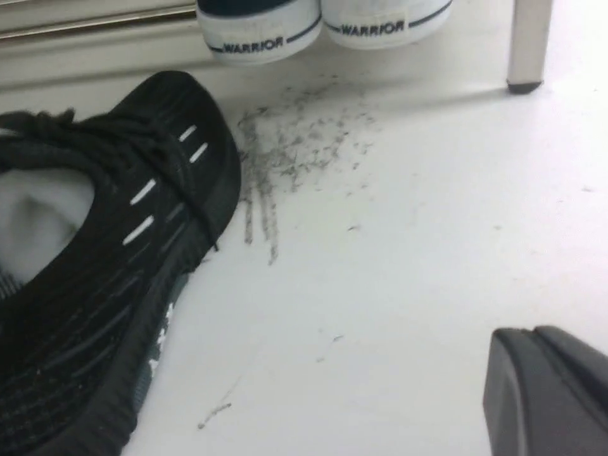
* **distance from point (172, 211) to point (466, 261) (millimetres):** 154
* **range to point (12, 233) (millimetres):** 275
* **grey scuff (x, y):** (288, 152)
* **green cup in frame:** no
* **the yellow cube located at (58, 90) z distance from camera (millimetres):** yellow cube not found
